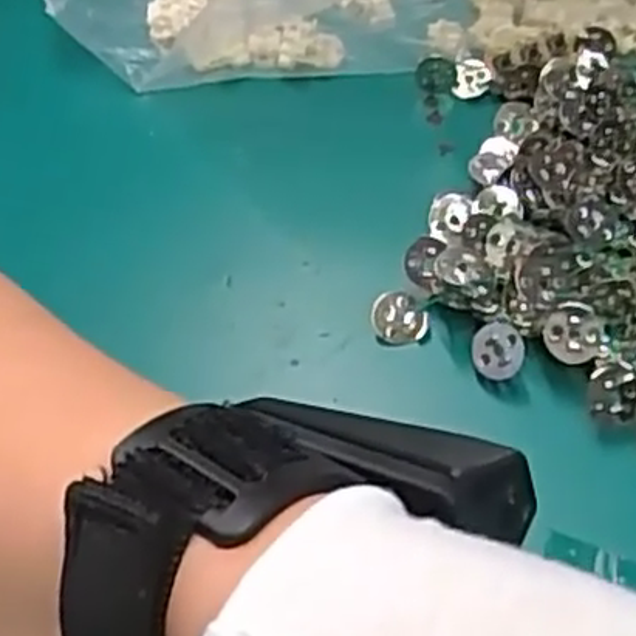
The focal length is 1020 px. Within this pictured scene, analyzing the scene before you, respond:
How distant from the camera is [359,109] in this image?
0.358 m

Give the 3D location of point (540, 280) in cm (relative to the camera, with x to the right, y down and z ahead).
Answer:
(6.1, -1.1, 27.9)

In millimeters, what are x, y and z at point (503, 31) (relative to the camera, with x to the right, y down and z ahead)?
(69, -106, 365)

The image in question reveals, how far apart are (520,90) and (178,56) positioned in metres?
0.128

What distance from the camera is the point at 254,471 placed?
18.4cm

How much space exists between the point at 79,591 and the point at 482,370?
13.7 cm

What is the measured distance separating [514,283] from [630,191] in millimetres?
56

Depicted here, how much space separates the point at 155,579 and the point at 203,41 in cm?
25.1

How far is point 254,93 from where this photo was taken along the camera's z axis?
1.218 feet

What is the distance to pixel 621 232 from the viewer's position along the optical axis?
0.983 feet

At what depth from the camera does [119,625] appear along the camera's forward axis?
7.06 inches

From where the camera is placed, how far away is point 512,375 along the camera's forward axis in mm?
283

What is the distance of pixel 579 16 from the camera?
363 mm

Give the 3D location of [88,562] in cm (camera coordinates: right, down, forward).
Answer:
(-3.8, 4.0, 18.0)

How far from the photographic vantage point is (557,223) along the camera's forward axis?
0.300m

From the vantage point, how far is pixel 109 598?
17.8 cm
